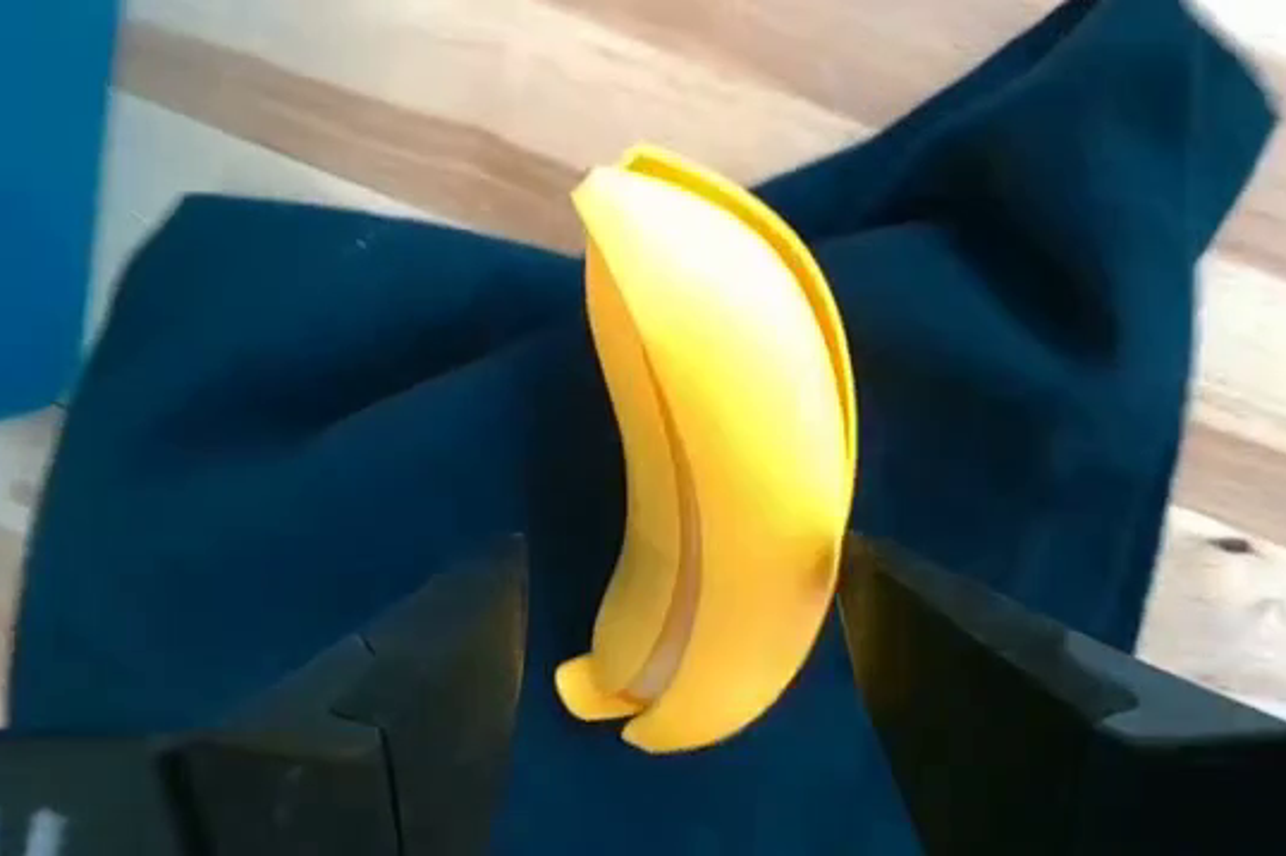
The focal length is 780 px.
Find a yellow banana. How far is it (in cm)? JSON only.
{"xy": [713, 314], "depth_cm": 10.2}
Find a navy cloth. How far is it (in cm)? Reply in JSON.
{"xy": [343, 410], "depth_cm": 14.4}
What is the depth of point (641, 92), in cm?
14.6
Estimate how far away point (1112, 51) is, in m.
0.114
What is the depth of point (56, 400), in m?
0.159
